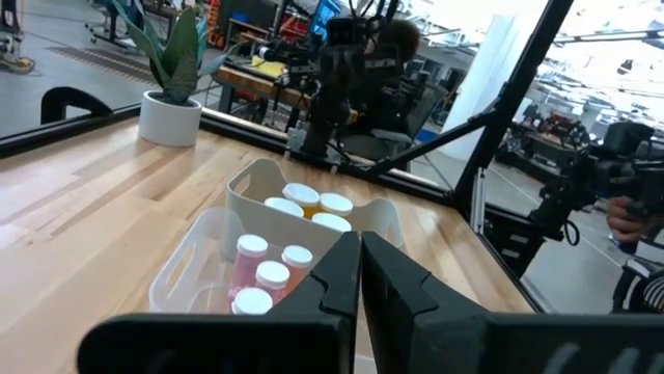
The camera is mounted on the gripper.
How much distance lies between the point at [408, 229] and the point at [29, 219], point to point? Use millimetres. approximately 513 mm
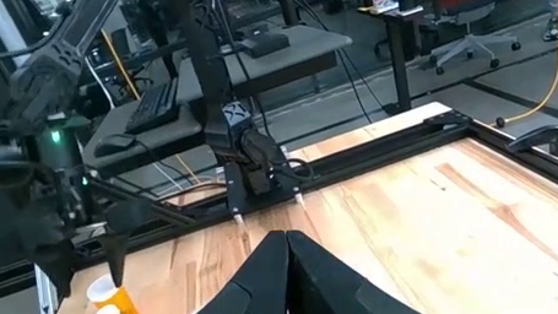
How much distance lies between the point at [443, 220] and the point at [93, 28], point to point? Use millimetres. approximately 495 mm
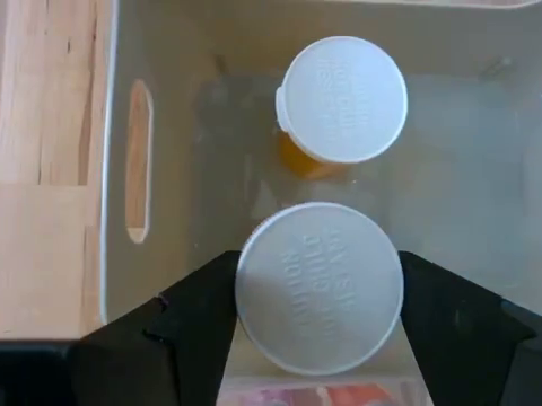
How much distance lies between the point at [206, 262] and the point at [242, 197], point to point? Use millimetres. approximately 36 mm
